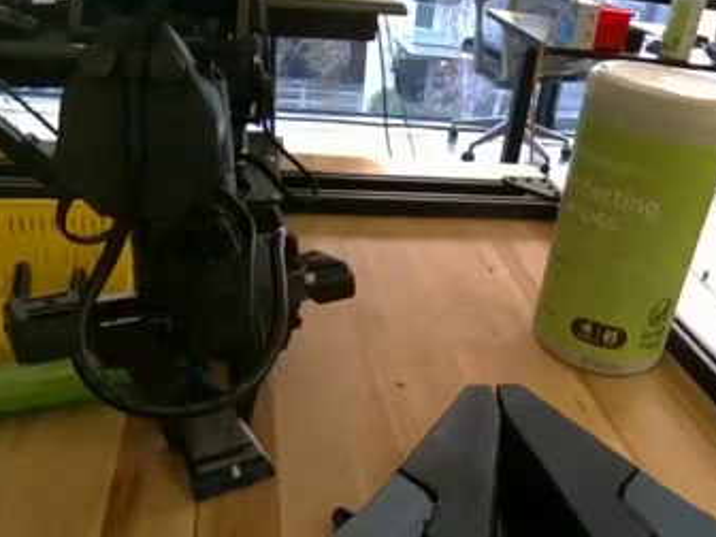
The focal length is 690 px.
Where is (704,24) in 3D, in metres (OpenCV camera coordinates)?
(1.351, -0.956, 2.572)

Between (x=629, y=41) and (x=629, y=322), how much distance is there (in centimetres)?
209.2

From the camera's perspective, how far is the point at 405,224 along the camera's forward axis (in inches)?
28.30

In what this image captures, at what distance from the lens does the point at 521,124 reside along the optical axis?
2.65m

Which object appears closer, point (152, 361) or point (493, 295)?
point (152, 361)

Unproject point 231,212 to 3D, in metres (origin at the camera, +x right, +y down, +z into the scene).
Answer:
(-0.056, -0.025, 0.319)

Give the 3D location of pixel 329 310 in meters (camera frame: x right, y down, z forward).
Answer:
(-0.021, 0.033, 0.556)

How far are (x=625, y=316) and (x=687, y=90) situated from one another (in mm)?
160

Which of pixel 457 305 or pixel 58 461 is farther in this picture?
pixel 457 305

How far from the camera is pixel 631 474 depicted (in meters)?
0.07

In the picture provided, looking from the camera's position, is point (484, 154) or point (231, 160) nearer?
point (231, 160)

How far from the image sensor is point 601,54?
2214 millimetres

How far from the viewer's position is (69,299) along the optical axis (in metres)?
0.36

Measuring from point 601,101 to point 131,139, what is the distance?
0.30 m

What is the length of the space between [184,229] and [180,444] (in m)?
0.14

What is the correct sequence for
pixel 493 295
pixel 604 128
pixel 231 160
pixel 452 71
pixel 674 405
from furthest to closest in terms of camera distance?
1. pixel 452 71
2. pixel 493 295
3. pixel 674 405
4. pixel 604 128
5. pixel 231 160

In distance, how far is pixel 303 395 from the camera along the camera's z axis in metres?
0.46

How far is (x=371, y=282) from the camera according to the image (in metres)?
0.60

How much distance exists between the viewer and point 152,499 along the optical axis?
37.3 cm

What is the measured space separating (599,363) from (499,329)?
0.285ft

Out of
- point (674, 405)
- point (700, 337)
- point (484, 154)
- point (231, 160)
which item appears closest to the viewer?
point (231, 160)

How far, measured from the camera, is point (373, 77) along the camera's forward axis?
3527 millimetres

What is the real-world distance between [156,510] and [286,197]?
0.40 meters
